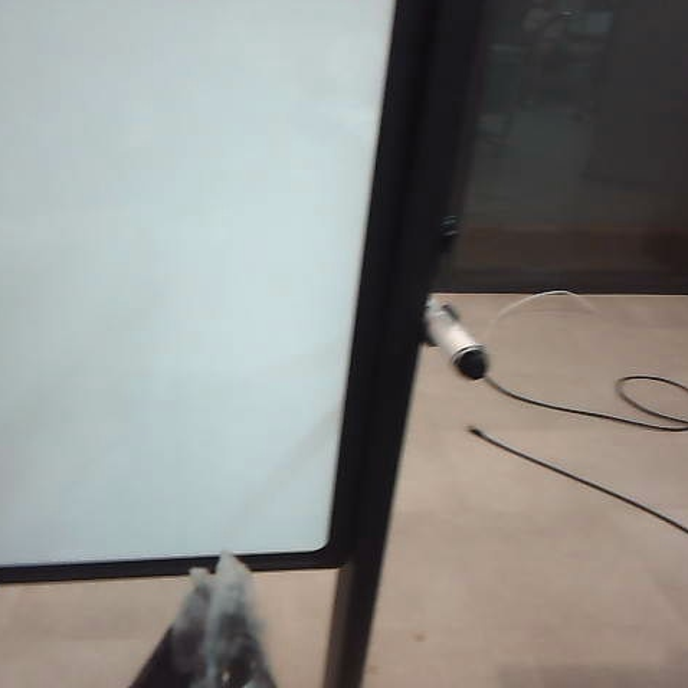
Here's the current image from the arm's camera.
Measured from the fingertips, the pen @ 455,343 is 24.7 centimeters away.
